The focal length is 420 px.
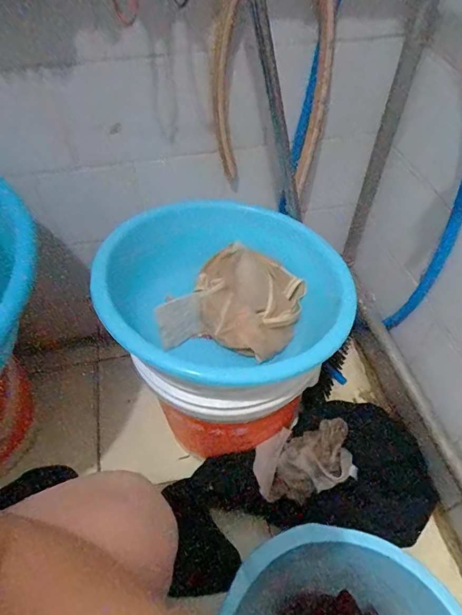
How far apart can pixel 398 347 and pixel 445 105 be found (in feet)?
1.303

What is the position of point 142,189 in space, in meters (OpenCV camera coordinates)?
(-0.159, -0.212, 0.757)

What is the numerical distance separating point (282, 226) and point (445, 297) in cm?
26.9

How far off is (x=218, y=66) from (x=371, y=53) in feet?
0.820

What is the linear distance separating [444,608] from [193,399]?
0.434m

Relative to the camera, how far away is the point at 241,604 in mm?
575

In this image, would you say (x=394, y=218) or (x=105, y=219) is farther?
(x=105, y=219)

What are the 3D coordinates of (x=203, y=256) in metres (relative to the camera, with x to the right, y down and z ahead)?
(-0.044, -0.082, 0.675)

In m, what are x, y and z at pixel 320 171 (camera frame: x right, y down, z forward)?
(0.171, -0.261, 0.805)

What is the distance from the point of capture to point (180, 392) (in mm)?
547

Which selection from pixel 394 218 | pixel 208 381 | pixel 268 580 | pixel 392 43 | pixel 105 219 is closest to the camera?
pixel 208 381

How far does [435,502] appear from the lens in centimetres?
72.2

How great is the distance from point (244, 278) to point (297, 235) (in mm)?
125

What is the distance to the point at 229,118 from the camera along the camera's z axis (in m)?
0.666

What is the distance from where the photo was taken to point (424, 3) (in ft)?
1.738

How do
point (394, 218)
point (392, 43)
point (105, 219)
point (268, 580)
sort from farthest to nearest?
point (105, 219) > point (394, 218) > point (392, 43) > point (268, 580)

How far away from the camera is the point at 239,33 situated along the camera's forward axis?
569mm

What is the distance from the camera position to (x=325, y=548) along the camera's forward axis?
1.966ft

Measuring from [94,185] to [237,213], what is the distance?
0.251 m

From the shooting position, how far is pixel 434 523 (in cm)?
73.5

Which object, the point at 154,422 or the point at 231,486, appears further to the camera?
the point at 154,422

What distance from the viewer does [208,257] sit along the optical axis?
680 mm

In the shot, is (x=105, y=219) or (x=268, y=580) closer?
(x=268, y=580)
